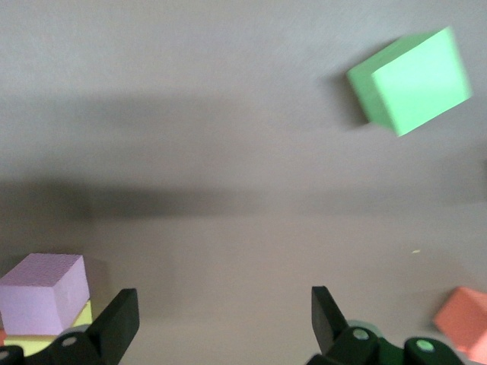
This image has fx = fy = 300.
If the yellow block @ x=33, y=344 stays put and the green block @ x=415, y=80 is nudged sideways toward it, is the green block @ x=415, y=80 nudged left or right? left
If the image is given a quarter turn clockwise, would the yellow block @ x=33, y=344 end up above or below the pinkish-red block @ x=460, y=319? above
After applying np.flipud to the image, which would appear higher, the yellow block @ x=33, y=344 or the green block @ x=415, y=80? the yellow block
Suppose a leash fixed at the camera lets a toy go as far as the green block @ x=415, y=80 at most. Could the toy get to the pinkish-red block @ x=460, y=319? no
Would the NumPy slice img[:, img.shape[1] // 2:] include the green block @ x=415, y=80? yes
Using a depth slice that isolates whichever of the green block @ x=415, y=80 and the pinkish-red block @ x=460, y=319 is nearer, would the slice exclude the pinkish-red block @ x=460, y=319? yes
